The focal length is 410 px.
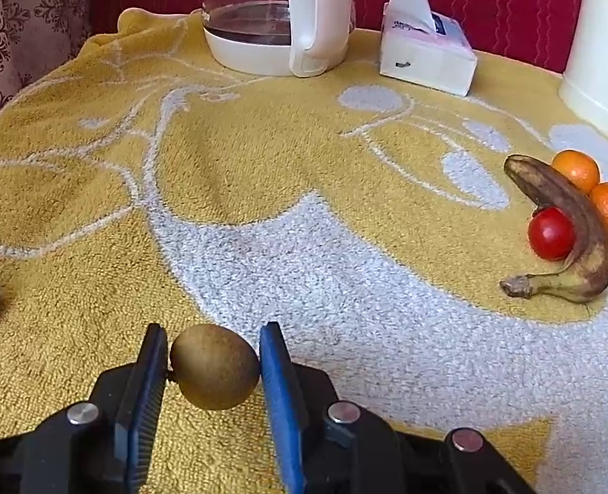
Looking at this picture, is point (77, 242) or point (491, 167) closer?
point (77, 242)

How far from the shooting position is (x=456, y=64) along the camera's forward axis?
1.123ft

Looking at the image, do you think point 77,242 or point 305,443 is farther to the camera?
point 77,242

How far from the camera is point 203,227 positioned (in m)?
0.20

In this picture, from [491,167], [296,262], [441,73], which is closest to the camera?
[296,262]

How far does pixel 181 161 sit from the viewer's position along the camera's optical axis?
227 millimetres

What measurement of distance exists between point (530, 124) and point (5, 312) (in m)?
0.42

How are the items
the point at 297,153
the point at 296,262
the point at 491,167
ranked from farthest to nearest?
the point at 491,167 → the point at 297,153 → the point at 296,262

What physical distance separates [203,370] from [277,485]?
4.9cm

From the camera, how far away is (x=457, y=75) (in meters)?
0.35

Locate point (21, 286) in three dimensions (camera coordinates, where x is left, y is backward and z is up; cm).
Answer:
(13.0, -15.8, -2.0)

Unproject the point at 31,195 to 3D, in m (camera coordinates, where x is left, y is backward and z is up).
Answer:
(0.155, -0.199, 0.029)

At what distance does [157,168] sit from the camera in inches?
8.69

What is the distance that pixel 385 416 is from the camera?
0.468 ft

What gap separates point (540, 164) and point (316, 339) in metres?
0.20

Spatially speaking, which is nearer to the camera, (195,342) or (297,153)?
(195,342)

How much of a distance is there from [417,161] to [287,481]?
22.9cm

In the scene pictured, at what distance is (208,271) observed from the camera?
0.18 m

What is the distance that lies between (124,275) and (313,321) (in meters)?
0.09

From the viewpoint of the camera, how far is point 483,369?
161 millimetres

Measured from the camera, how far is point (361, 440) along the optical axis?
0.07m

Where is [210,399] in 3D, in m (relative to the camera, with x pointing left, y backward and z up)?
(0.026, -0.113, -0.045)

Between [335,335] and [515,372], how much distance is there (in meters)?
0.09
